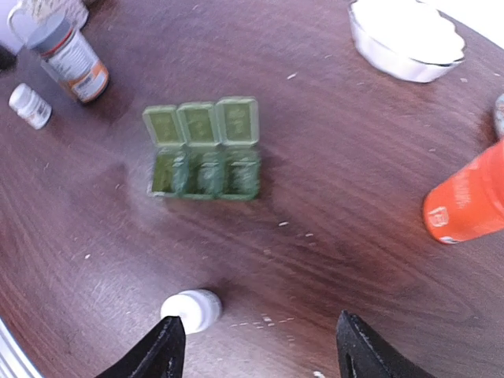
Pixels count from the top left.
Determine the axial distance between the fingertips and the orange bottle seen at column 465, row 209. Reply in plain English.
Something like 0.062m.
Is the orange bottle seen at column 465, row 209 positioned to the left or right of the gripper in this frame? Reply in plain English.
I'd say right.
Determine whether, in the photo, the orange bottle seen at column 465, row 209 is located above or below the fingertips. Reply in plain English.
In the photo, the orange bottle seen at column 465, row 209 is above the fingertips.
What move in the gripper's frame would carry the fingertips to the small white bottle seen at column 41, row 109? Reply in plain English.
Move the gripper 0.279m to the left, 0.075m up and 0.212m forward.
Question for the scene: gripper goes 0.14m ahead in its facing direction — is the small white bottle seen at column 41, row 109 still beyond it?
yes
